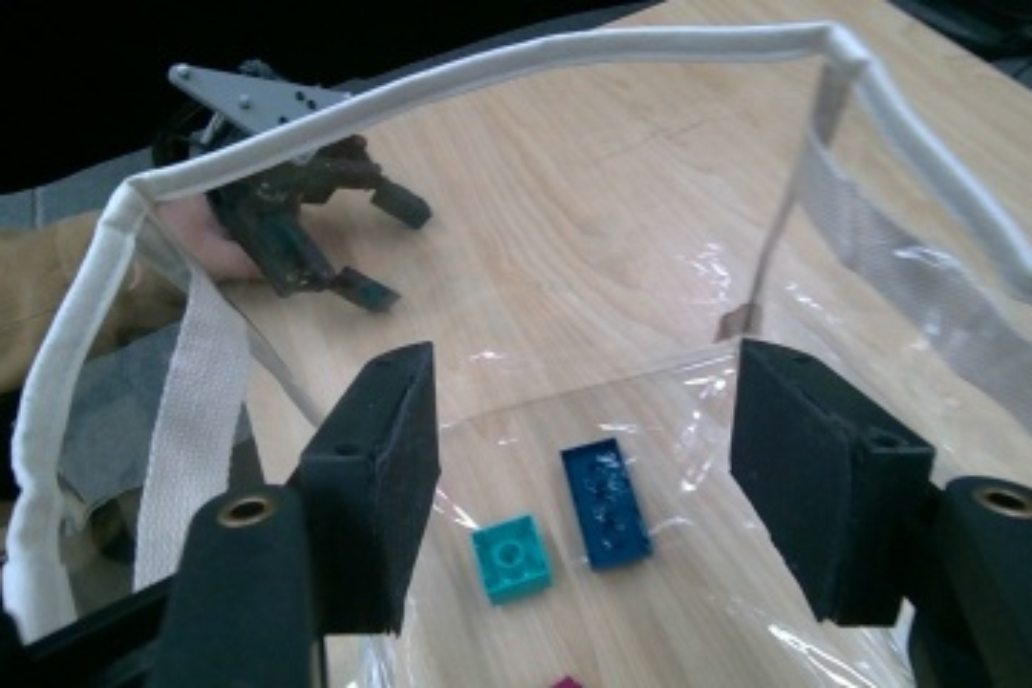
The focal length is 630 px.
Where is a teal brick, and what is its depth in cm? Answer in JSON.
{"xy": [511, 557], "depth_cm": 30.2}
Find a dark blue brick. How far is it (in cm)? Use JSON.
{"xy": [606, 503], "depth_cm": 31.7}
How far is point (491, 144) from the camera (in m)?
0.487
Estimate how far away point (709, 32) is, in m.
0.185
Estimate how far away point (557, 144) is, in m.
0.480
